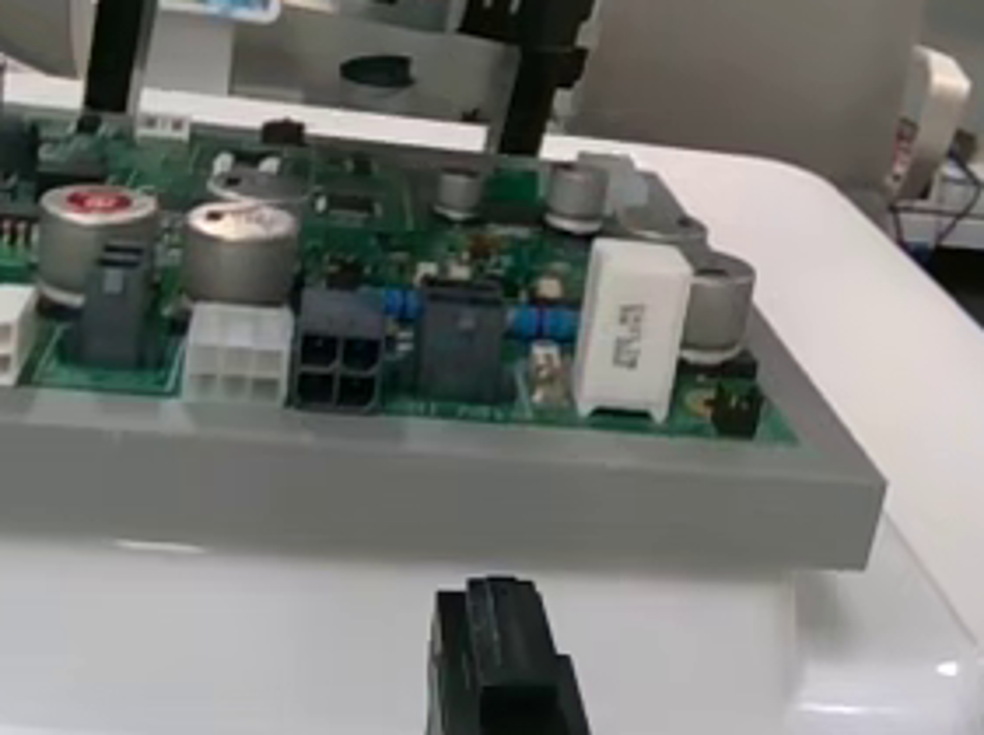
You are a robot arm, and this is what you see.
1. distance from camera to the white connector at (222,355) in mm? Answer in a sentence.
The camera depth at the white connector at (222,355) is 192 mm.
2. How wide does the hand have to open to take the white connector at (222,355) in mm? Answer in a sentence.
The real-world width of the white connector at (222,355) is close to 14 mm.
